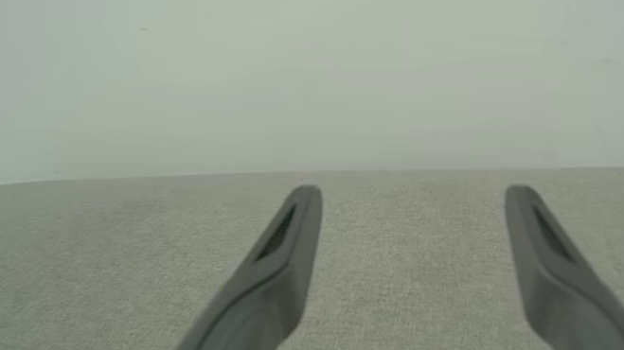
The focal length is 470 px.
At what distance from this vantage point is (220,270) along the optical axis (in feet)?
1.246

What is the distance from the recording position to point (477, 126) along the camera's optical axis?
0.640 meters

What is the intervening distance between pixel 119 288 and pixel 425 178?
29.3 centimetres

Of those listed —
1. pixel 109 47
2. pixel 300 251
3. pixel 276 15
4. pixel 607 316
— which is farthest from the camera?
pixel 109 47

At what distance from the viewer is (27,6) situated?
801 millimetres

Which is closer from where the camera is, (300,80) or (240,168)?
(300,80)

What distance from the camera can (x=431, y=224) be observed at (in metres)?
0.378

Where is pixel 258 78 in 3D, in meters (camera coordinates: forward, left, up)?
(0.723, 0.079, 0.147)

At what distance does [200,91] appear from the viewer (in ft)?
2.514

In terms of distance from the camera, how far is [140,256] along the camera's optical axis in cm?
42.2

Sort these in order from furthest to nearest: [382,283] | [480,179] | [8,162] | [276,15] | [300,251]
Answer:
[8,162], [276,15], [480,179], [382,283], [300,251]

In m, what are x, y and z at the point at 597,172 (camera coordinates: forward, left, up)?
(0.429, -0.291, 0.003)

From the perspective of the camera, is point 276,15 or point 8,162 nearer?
point 276,15

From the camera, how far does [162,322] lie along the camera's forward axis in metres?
0.337

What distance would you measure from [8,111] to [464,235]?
2.859ft

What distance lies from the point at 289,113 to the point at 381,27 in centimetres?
19.6

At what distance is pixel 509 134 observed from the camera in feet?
2.062

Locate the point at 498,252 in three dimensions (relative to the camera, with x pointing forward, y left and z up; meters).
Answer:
(0.326, -0.138, -0.058)

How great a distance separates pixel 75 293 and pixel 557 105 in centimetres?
58.3

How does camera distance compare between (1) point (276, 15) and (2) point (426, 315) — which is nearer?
(2) point (426, 315)

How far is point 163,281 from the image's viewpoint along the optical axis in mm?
382

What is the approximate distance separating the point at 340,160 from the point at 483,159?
0.223m

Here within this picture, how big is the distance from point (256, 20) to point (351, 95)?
0.559ft
